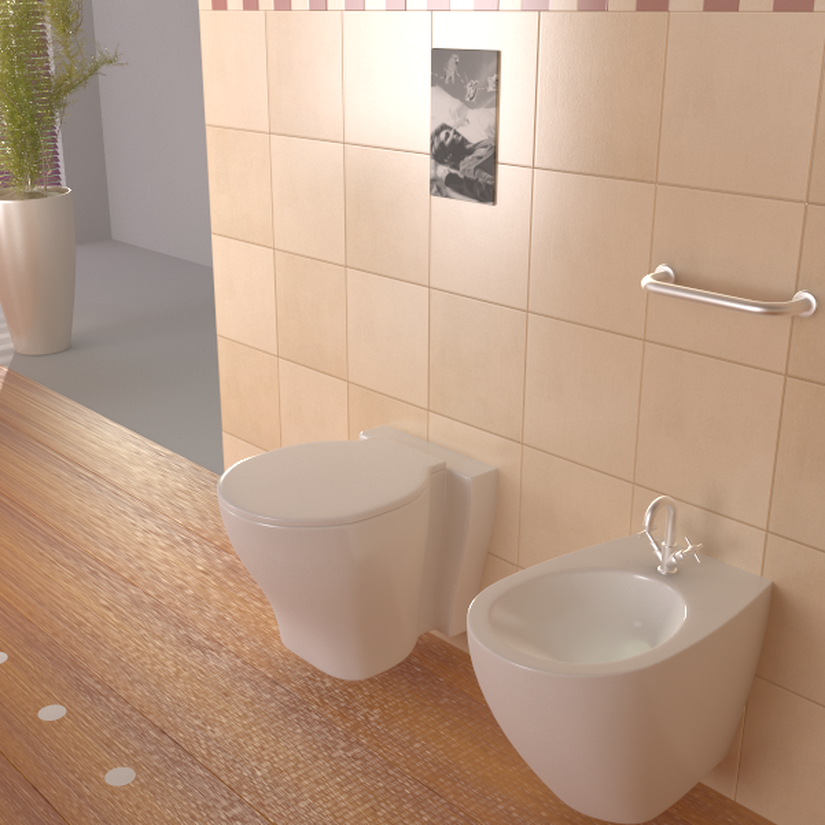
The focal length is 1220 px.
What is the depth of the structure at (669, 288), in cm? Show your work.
Opposite edges: (644, 277), (815, 309)
Real span ≈ 27.3 cm
Span in pixels = √((815 − 644)² + (309 − 277)²) = 174 px
Distance = focal length × real span / span in pixels = 1220 × 27.3 / 174 = 191.4 cm
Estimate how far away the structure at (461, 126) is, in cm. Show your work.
Opposite edges: (465, 49), (461, 198)
Real span ≈ 28.2 cm
Span in pixels = √((465 − 461)² + (198 − 49)²) = 149 px
Distance = focal length × real span / span in pixels = 1220 × 28.2 / 149 = 230.9 cm
